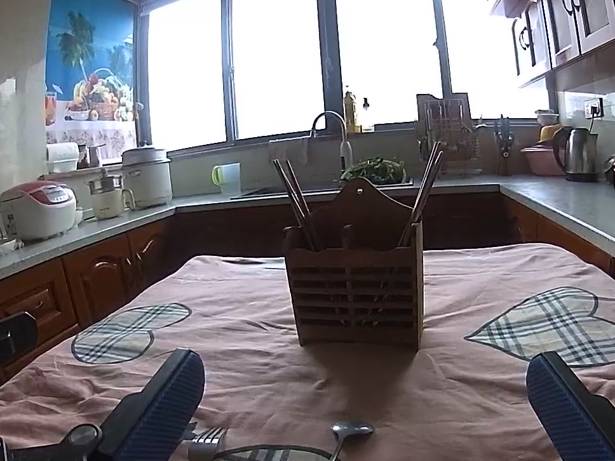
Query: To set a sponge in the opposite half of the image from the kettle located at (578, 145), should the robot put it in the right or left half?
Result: left
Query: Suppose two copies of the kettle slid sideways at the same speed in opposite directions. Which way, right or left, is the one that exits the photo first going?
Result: right
